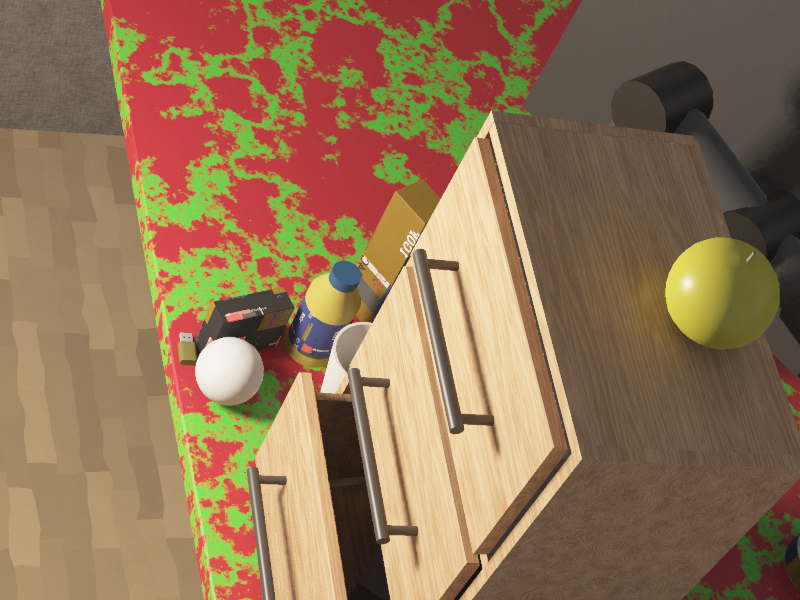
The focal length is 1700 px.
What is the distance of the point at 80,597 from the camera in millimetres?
2555

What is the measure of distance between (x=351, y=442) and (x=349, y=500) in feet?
0.200

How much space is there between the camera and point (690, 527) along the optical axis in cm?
123.9

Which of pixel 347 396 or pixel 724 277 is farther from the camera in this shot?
pixel 347 396

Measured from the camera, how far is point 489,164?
4.244 feet

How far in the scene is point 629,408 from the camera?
3.848 feet

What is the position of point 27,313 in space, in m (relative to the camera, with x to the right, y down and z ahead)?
(-0.621, 0.022, 2.835)

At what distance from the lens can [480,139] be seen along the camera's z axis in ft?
4.288

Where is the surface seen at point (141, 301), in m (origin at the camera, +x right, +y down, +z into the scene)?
(-0.445, 0.003, 2.931)

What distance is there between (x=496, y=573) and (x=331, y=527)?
23.2 centimetres

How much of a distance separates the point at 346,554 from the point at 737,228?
1.552 ft

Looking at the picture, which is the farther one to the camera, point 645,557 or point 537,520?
point 645,557

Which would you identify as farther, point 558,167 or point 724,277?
point 558,167

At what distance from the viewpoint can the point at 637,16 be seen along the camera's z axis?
69.17 inches

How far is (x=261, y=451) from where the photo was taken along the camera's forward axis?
1.620m

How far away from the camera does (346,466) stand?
1.660m

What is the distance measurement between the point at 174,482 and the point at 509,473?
1599 millimetres
